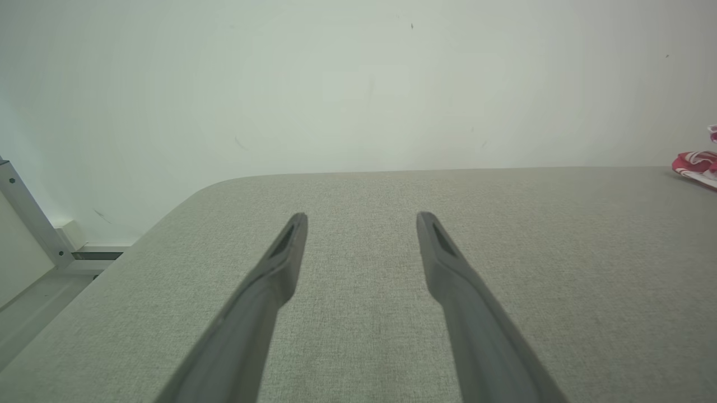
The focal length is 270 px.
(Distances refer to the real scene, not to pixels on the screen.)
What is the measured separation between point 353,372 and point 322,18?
621mm

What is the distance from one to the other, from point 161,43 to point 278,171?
36.4cm

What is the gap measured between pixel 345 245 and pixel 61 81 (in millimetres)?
829

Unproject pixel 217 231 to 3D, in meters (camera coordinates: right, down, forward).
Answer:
(-0.184, 0.023, 0.356)

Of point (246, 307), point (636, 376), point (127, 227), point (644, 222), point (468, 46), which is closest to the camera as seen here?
point (246, 307)

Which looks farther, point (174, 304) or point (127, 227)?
point (127, 227)

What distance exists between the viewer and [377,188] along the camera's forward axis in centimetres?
42.7

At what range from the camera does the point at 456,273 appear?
8.4 cm

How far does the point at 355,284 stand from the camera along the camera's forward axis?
0.865ft

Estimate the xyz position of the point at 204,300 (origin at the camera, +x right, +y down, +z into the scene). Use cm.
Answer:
(-14.4, 8.2, 25.6)

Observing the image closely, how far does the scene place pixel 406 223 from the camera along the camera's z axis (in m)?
0.34

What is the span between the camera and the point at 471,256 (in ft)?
0.94

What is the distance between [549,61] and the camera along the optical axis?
571 mm

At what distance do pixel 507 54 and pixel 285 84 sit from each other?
18.86 inches

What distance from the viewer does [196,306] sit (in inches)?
9.85

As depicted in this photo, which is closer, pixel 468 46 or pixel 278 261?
pixel 278 261

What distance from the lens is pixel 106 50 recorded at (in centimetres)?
57.7

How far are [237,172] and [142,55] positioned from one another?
318mm

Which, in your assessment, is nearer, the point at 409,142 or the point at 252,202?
the point at 252,202

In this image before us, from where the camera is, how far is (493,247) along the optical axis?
29.6cm

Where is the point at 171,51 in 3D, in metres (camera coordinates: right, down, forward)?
(-0.405, -0.353, 0.577)

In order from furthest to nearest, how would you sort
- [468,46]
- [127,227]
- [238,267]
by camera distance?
[127,227] → [468,46] → [238,267]

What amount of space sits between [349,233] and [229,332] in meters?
0.26
